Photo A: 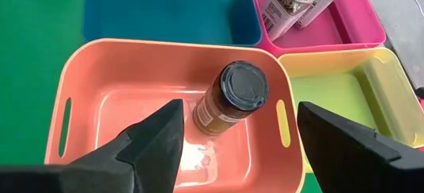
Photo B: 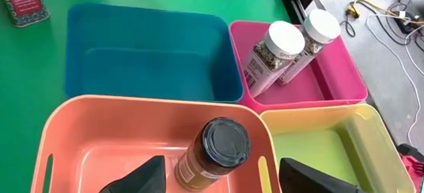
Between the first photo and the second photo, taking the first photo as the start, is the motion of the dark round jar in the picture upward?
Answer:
no
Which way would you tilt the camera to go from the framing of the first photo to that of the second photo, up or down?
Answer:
up
